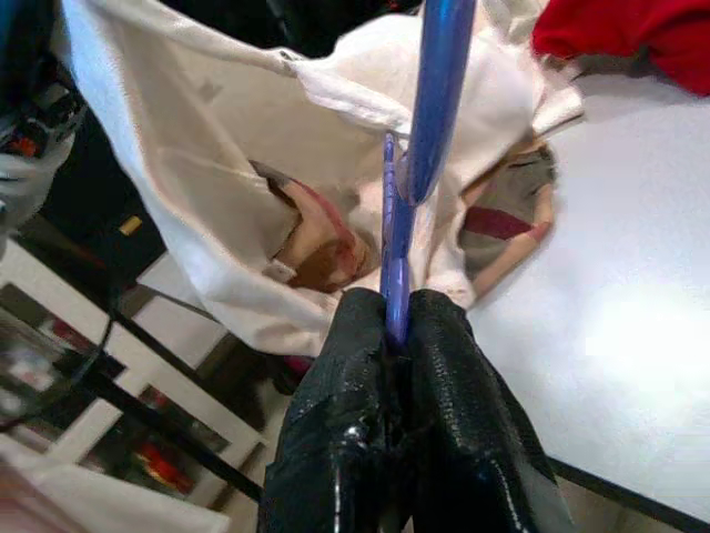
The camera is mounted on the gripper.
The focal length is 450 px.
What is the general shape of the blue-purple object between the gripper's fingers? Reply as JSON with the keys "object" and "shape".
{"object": "blue-purple object", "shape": "long and thin"}
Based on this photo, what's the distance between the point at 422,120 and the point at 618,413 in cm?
21.0 cm.
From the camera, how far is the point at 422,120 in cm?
6.1 cm.
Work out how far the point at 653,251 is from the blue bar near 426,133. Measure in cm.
25.1 cm.
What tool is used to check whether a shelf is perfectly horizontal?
A spirit level
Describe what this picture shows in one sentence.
A black two-fingered gripper holds a thin blue-purple object in front of a cream-coloured cloth item with plaid parts, beside a white tabletop.
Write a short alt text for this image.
Black gripper holding a blue-purple object near cream and plaid fabric at the edge of a white table.
